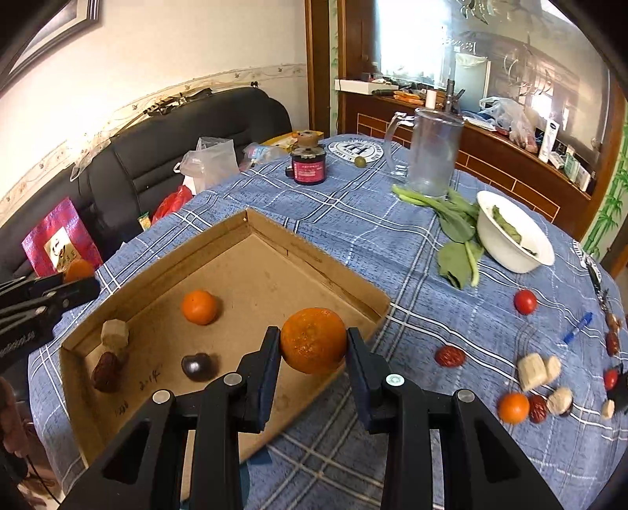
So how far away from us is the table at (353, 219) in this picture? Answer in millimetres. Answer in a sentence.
The range from the camera to the table at (353, 219) is 326mm.
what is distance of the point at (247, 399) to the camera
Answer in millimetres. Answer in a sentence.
The camera is separated from the point at (247, 399) by 71mm.
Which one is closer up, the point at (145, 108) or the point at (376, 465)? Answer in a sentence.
Of the point at (145, 108) and the point at (376, 465), nearest the camera position is the point at (376, 465).
